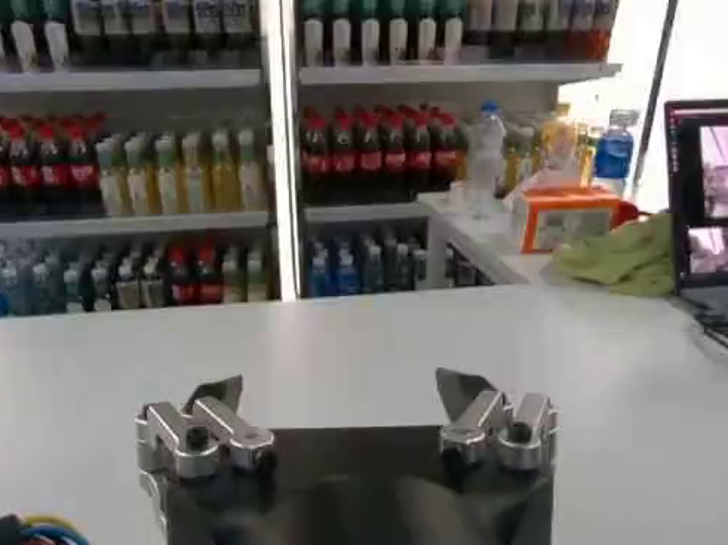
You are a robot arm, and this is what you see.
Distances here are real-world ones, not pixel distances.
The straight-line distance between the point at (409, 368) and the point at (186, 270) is 100.4 cm.
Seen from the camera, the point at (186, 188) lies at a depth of 127.0 cm.
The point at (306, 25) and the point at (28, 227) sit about 86.7 cm from each other.
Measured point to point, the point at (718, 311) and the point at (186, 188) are 114.4 cm apart.
